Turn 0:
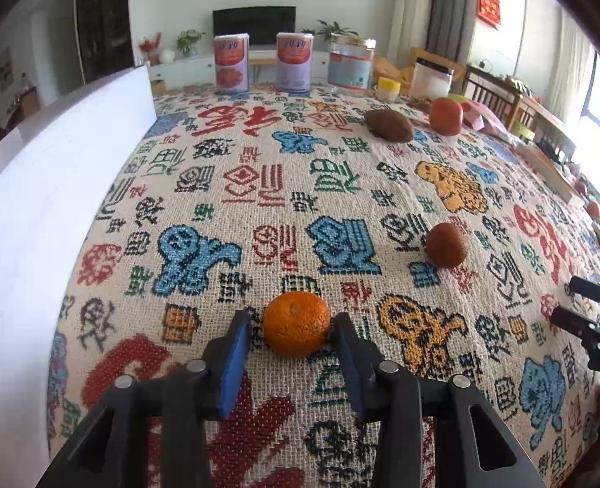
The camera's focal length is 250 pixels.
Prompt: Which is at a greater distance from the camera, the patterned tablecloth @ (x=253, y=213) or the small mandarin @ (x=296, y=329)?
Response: Probably the patterned tablecloth.

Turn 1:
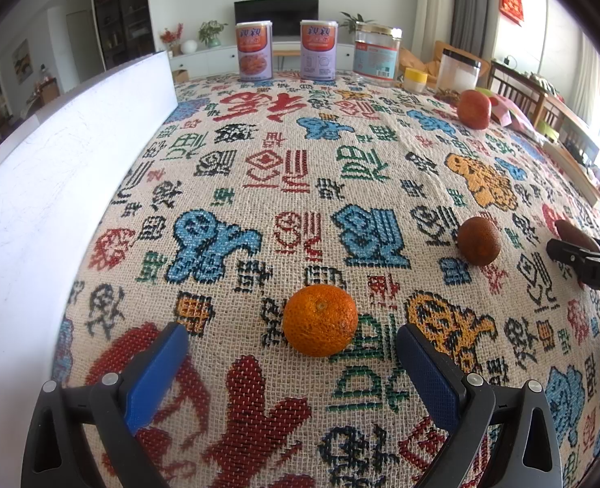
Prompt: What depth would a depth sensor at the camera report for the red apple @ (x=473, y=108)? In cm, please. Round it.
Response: It's 27 cm away.

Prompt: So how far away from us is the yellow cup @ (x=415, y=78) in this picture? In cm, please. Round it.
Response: I'd say 37 cm.

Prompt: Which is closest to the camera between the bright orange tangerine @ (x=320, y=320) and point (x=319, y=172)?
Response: The bright orange tangerine @ (x=320, y=320) is nearer the lens.

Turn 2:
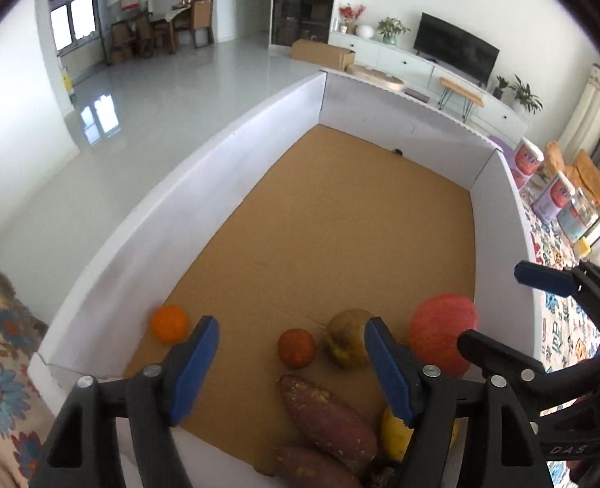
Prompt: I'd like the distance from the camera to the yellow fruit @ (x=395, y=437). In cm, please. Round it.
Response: I'd estimate 13 cm.

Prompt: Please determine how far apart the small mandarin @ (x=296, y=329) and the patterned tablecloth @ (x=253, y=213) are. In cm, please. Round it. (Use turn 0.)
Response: About 10 cm, straight-line.

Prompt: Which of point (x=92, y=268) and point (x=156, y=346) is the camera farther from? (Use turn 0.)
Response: Point (x=92, y=268).

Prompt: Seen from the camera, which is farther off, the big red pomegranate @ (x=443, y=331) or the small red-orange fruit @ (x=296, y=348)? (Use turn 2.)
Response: The small red-orange fruit is deeper.

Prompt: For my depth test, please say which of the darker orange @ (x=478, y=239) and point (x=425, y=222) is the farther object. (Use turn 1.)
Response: That's point (x=425, y=222).

